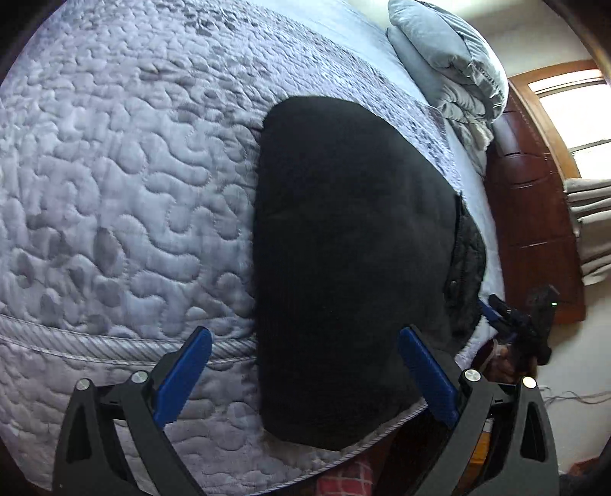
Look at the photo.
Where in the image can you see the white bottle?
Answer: This image doesn't seem to have a white bottle in it.
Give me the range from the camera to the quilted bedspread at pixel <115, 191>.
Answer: 0.105 m
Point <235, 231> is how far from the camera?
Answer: 0.157 m
